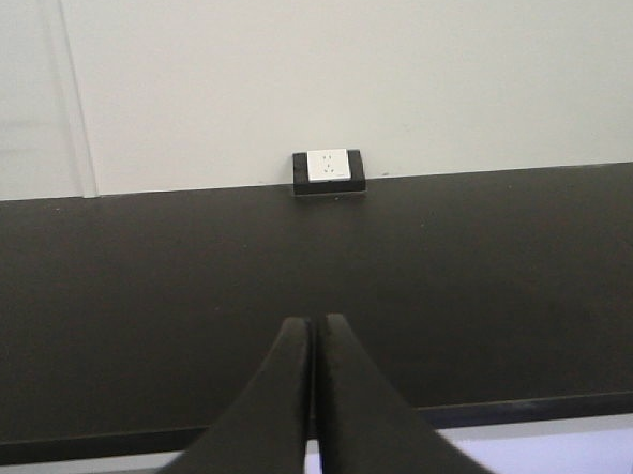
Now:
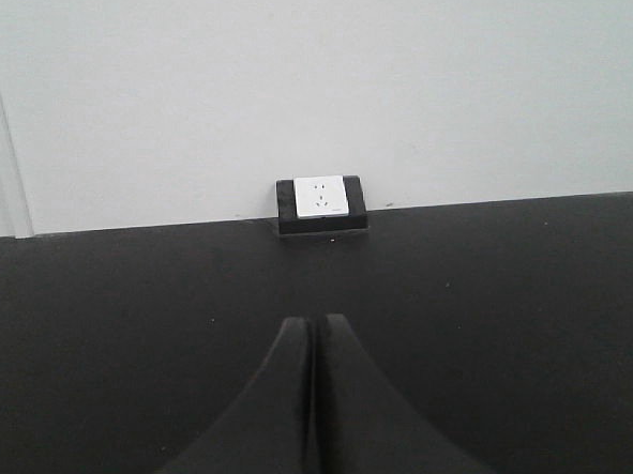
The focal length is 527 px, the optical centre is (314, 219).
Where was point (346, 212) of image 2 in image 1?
[348, 177]
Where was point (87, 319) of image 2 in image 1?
[151, 245]
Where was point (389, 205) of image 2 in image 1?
[384, 175]
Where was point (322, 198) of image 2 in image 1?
[330, 166]
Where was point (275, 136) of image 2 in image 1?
[292, 116]
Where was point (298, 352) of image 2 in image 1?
on the gripper
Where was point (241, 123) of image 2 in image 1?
[264, 105]
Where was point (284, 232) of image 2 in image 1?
[298, 193]
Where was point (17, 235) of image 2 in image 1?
[85, 195]
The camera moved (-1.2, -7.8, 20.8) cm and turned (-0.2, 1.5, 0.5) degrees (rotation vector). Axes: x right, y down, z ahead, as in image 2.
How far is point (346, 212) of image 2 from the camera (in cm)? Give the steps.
In image 1: (348, 177)
Lens distortion: small
Without the rotation = (348, 177) rotated by (0.2, -1.5, -0.5) degrees = (334, 175)
Shift in y = 175 − 212 = -37 px
Pixels from centre = 175 − 219 = -44 px
Depth = (focal length × move down − pixels from centre × move ahead) / shift = (527 × (-7.8) − (-44) × 20.8) / (-37) = (-4110.6 − (-915.2)) / (-37) = -3195.4 / (-37) = 86.4 cm
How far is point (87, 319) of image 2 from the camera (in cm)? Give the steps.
In image 1: (151, 245)
Lens distortion: small
Without the rotation = (151, 245) rotated by (0.2, -1.5, -0.5) degrees = (136, 245)
Shift in y = 245 − 319 = -74 px
Pixels from centre = 245 − 219 = 26 px
Depth = (focal length × move down − pixels from centre × move ahead) / shift = (527 × (-7.8) − 26 × 20.8) / (-74) = (-4110.6 − 540.8) / (-74) = -4651.4 / (-74) = 62.9 cm
